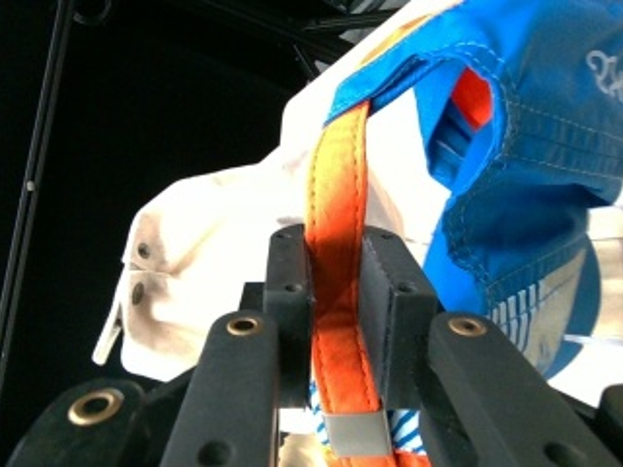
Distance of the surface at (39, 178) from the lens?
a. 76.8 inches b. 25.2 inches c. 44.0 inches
c
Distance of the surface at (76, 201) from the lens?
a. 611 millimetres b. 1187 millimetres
b
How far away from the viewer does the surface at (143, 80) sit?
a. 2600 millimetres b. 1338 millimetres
b
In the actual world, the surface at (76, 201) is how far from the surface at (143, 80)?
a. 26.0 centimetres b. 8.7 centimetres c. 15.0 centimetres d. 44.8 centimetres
d
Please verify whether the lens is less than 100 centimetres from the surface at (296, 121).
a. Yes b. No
a
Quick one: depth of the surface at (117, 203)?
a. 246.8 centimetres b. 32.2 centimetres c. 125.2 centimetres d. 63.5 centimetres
c
